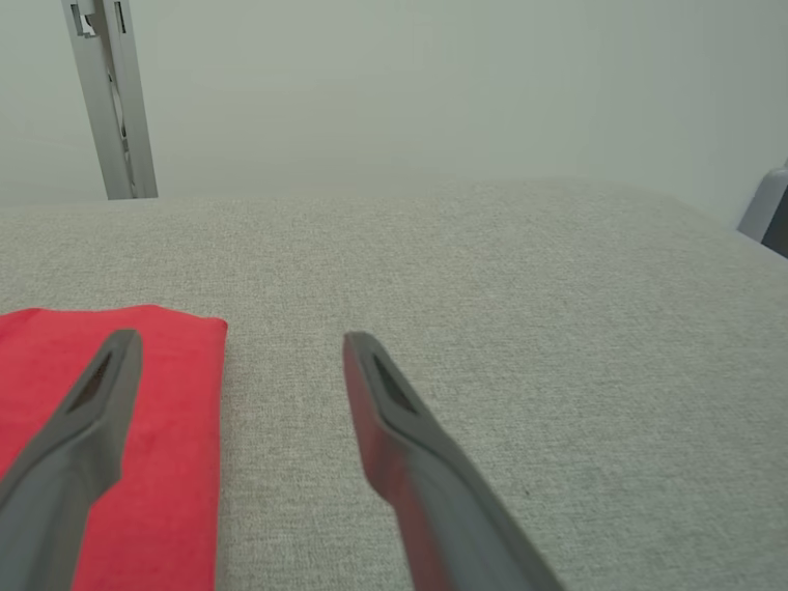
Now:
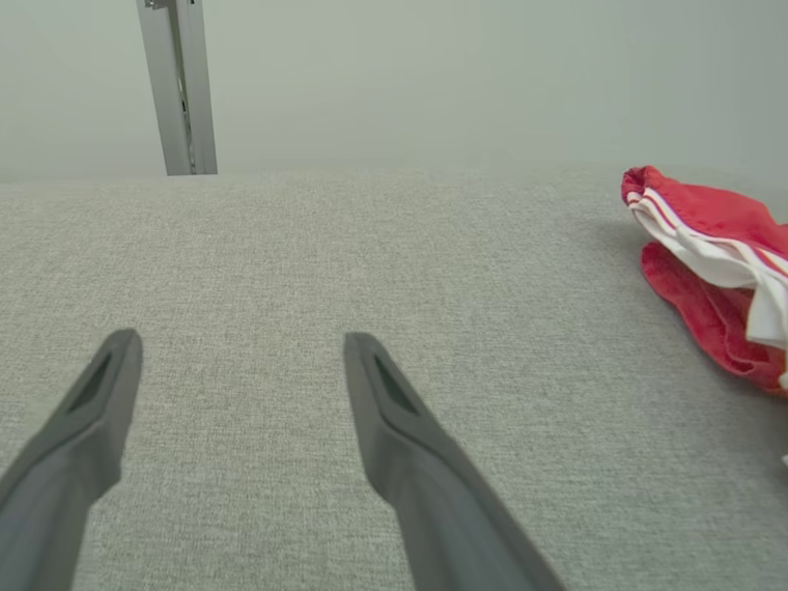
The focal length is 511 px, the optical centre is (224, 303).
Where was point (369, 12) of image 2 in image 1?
[294, 41]
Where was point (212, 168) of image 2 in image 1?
[152, 192]
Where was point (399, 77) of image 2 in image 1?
[326, 101]
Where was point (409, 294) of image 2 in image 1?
[317, 309]
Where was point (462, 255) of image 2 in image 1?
[369, 270]
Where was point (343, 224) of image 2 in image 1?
[262, 244]
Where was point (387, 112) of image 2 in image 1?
[316, 134]
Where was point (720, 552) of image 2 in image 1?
[583, 532]
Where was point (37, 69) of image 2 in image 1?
out of view
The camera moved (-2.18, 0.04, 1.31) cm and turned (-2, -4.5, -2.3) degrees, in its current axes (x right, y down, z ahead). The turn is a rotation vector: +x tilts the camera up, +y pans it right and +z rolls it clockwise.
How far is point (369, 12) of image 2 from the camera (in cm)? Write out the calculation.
Same point in image 1: (294, 41)
Lens distortion: small
With the camera's turn undone = (294, 41) rotated by (2, 4.5, 2.3) degrees = (348, 18)
Parallax in x = 348 − 369 = -21 px
Pixels from centre = 348 − 224 = 124 px
Depth = (focal length × move right − pixels from centre × move ahead) / parallax = (511 × (-2.18) − 124 × 1.31) / (-21) = (-1113.98 − 162.44) / (-21) = -1276.42 / (-21) = 60.8 cm
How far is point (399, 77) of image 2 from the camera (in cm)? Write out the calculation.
Same point in image 1: (326, 101)
Lens distortion: small
With the camera's turn undone = (326, 101) rotated by (2, 4.5, 2.3) degrees = (379, 81)
Parallax in x = 379 − 399 = -20 px
Pixels from centre = 379 − 224 = 155 px
Depth = (focal length × move right − pixels from centre × move ahead) / parallax = (511 × (-2.18) − 155 × 1.31) / (-20) = (-1113.98 − 203.05) / (-20) = -1317.03 / (-20) = 65.9 cm
